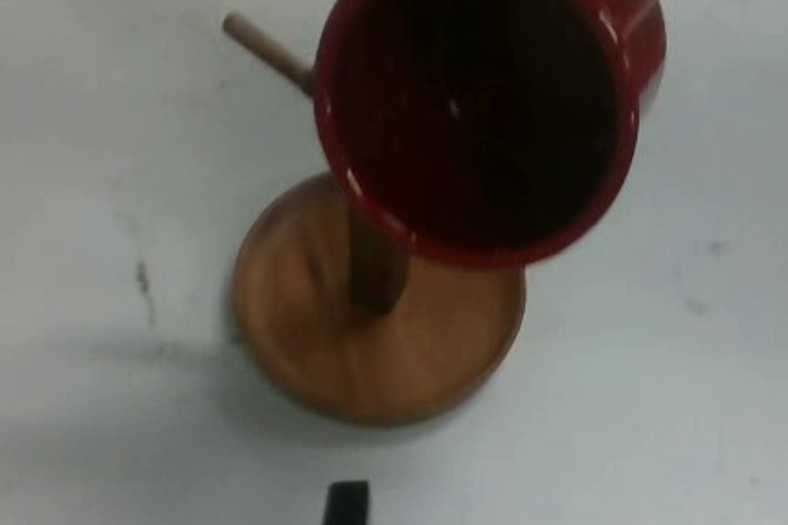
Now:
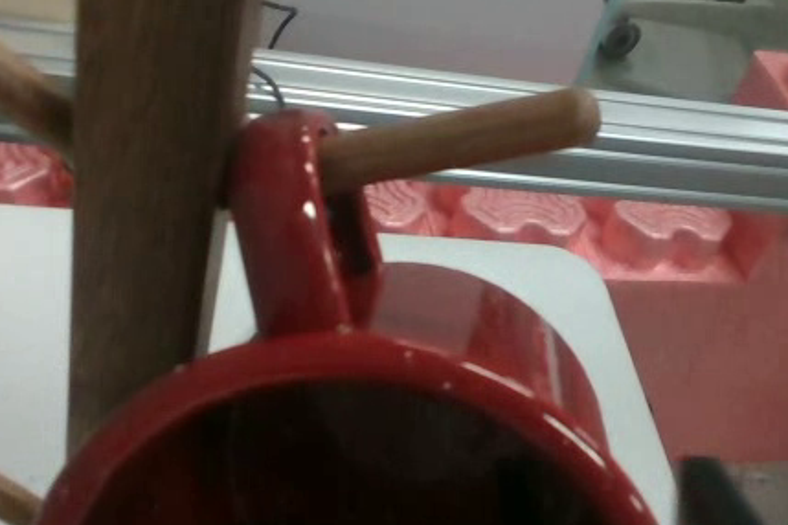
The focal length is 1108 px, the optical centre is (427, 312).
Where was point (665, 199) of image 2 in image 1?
out of view
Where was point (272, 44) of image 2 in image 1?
out of view
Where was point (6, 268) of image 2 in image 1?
out of view
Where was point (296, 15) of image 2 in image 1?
out of view
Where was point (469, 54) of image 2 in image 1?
out of view
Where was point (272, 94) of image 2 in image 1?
out of view
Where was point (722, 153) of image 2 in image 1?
out of view
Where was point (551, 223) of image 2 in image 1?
out of view
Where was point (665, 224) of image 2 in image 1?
out of view
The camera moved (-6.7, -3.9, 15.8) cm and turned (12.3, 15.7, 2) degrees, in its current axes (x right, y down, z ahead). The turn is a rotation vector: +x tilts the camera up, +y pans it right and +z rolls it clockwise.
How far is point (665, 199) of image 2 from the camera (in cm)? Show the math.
Match in image 1: out of view, so can't triangulate
Estimated depth ≈ 87.2 cm
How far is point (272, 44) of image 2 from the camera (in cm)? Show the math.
Match in image 1: out of view, so can't triangulate
Estimated depth ≈ 96.9 cm
